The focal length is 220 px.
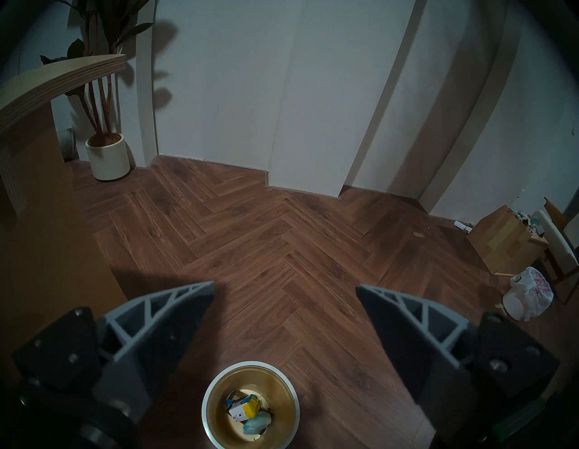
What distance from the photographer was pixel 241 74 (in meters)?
1.172

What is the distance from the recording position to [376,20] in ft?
2.807

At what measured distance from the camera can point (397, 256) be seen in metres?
1.204

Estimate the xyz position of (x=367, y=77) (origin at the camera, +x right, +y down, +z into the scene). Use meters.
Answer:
(0.414, -0.759, 1.038)

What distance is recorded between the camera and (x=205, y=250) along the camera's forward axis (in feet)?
3.126

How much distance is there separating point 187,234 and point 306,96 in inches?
36.00

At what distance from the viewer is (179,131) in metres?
1.371

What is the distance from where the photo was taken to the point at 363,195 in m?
1.643

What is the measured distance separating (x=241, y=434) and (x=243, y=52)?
1.600m

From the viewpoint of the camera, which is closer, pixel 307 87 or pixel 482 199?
pixel 307 87

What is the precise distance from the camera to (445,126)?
1385mm

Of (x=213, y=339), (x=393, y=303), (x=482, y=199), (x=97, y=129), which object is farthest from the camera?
(x=482, y=199)

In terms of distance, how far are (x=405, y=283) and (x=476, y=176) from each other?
1.110m

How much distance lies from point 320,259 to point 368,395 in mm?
582

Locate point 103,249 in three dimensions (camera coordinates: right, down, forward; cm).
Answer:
(-76.3, 10.2, 82.1)

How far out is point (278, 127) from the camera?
1.206m

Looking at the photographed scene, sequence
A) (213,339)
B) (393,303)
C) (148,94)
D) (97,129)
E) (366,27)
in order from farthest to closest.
(148,94), (97,129), (366,27), (213,339), (393,303)

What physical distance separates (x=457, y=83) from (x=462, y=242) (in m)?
1.108

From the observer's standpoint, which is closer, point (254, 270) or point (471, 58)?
point (254, 270)

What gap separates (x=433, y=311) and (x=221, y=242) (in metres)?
0.999

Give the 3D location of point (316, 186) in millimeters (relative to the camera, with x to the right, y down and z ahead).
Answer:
(198, -261, 1473)

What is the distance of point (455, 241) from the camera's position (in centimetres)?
146.0

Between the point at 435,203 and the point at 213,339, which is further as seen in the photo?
the point at 435,203
